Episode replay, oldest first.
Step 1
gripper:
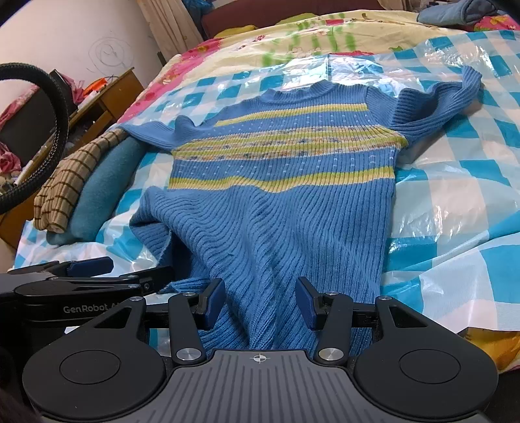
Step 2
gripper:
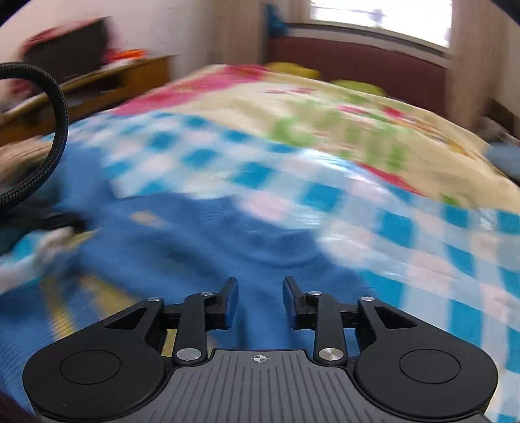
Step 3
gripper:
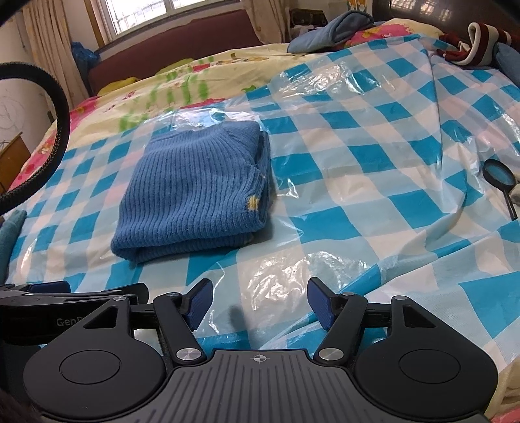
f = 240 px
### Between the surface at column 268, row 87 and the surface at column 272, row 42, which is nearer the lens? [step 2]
The surface at column 268, row 87.

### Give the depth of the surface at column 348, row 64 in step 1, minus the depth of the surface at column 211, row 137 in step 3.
106 mm.

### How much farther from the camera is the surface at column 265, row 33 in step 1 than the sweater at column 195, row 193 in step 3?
664 mm.

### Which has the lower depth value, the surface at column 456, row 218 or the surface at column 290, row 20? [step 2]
The surface at column 456, row 218.

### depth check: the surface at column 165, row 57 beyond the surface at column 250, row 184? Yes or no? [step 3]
Yes.

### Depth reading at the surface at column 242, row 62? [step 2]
1835 mm.

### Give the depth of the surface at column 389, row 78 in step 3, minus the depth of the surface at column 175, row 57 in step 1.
-789 mm.

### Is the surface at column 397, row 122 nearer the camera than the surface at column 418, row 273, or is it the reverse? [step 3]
The surface at column 418, row 273.

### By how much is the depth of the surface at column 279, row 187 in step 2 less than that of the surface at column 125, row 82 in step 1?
887 mm.

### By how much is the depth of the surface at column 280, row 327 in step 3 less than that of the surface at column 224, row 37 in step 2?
1567 mm.

